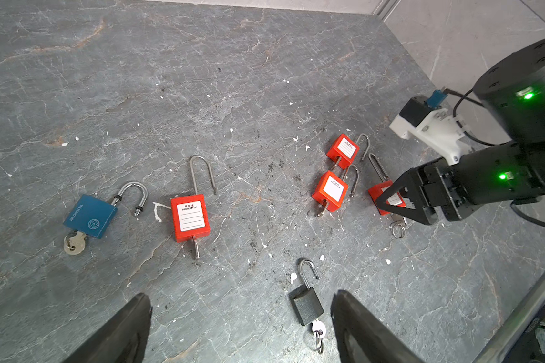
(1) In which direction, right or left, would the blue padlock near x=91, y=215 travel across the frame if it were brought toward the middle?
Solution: Right
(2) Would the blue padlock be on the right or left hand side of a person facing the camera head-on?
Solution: Right
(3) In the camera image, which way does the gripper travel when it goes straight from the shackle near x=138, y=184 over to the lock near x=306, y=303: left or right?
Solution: Right
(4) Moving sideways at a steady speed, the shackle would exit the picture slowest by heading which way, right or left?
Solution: Right
